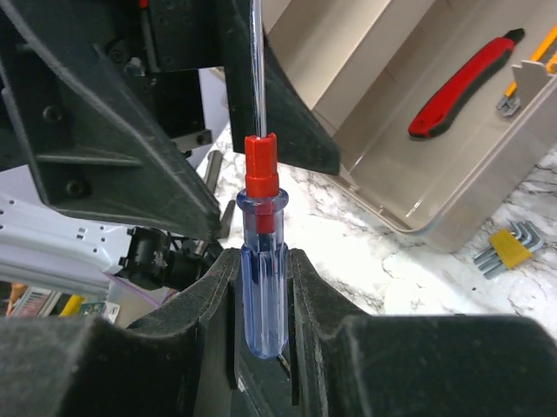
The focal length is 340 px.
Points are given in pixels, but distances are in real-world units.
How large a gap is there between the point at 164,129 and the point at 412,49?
0.368 meters

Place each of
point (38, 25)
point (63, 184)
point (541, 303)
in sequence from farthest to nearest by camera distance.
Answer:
1. point (541, 303)
2. point (63, 184)
3. point (38, 25)

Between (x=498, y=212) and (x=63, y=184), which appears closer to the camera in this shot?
(x=63, y=184)

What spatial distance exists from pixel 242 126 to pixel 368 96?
286 mm

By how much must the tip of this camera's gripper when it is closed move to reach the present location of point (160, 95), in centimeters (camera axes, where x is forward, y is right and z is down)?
(3.2, -5.8, -8.1)

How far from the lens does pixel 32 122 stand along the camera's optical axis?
12.5 centimetres

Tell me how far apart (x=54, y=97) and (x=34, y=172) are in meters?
0.030

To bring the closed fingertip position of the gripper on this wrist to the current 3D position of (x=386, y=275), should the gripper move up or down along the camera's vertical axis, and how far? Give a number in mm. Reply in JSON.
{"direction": "down", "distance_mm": 54}

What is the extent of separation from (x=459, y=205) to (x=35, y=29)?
0.273 meters

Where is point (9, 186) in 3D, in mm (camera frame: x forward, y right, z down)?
(653, -526, -47)

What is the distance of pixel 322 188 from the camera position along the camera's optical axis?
0.501 metres

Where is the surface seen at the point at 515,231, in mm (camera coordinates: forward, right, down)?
(309, 215, 19)

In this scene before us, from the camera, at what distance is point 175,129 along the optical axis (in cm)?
19.7

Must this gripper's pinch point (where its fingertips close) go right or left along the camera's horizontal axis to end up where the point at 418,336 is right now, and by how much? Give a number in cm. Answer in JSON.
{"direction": "right", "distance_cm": 1.9}

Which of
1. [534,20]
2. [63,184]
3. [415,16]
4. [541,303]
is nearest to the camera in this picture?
[63,184]

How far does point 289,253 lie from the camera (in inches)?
5.85

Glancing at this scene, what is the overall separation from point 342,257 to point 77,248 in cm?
35.4

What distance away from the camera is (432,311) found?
0.338 m

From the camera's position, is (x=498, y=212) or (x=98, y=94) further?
(x=498, y=212)

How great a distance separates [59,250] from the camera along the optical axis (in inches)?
17.76

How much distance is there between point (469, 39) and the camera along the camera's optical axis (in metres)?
0.423

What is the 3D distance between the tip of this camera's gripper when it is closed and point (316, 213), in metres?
0.347

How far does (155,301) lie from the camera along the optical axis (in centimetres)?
66.9

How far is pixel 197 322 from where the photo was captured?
7.1 centimetres

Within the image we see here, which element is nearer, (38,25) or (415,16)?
(38,25)

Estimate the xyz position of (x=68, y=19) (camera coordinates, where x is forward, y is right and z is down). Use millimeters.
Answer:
(116, -73, -66)

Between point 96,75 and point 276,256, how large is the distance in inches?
3.65
